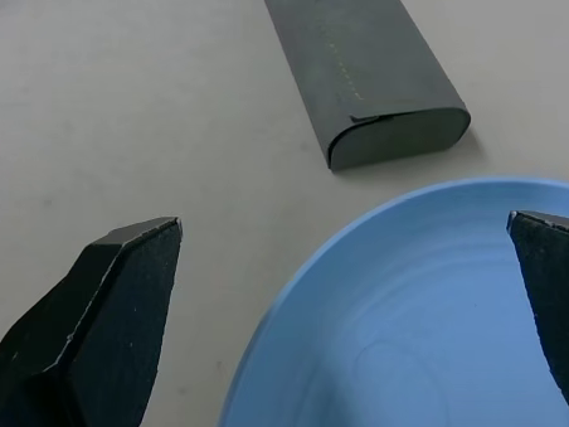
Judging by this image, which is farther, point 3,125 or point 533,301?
point 3,125

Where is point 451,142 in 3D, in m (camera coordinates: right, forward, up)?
(0.058, 0.172, 0.025)

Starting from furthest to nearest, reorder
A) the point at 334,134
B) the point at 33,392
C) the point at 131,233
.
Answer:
the point at 334,134, the point at 131,233, the point at 33,392

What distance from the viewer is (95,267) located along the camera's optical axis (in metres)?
0.071

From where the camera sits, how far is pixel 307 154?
0.169 meters

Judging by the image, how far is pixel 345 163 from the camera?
0.162 m

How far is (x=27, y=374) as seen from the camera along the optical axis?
0.184 ft

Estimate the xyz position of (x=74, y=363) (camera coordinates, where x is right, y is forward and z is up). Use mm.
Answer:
(-24, 58, -17)

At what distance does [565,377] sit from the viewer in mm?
82

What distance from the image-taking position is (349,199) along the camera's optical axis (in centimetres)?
16.1

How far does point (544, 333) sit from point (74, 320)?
7.6cm

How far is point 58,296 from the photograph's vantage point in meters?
0.066

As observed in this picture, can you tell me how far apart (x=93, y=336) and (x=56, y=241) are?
9.2cm

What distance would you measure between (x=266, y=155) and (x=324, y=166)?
0.020m

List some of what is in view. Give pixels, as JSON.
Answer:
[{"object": "light blue plate", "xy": [446, 320]}, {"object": "shut case", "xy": [348, 29]}]

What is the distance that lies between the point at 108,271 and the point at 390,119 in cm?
10.6

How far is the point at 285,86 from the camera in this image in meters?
0.185

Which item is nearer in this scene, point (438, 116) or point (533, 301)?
point (533, 301)
